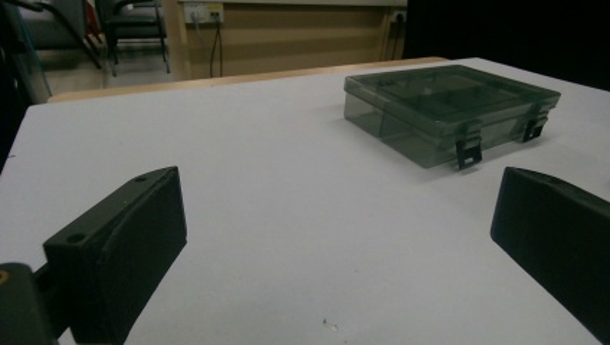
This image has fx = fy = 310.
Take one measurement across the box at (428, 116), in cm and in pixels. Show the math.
Actual size ~ 21.1 cm
Edges: (346, 116), (547, 116)
Size in the image = 547 - 346 = 201 px
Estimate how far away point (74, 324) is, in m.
0.059
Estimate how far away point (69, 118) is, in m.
0.313
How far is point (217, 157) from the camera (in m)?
0.272
